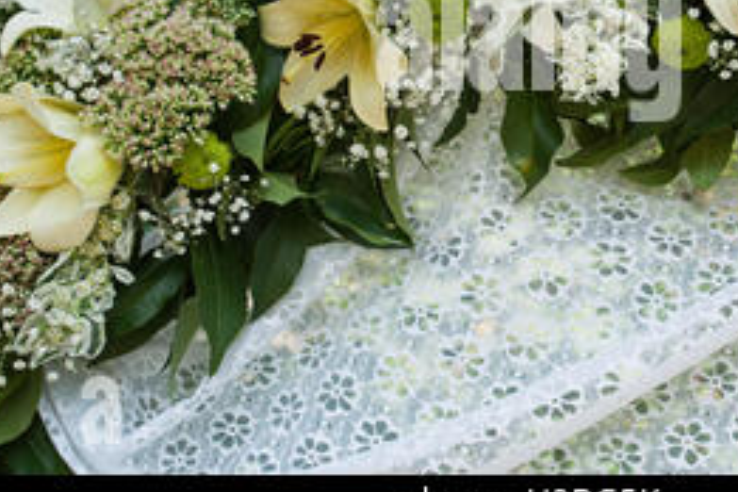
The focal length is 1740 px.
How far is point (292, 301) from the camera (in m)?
1.352
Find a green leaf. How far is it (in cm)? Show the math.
Pixel: (219, 295)
Edge pixels: (213, 236), (216, 369)
Apparent size = √((216 − 213)² + (369 − 236)²) = 133 px
True size ≈ 10.1 cm
Depth = focal length × true size / apparent size = 1740 × 10.1 / 133 = 132.1 cm
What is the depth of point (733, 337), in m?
1.306
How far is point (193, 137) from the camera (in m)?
1.284
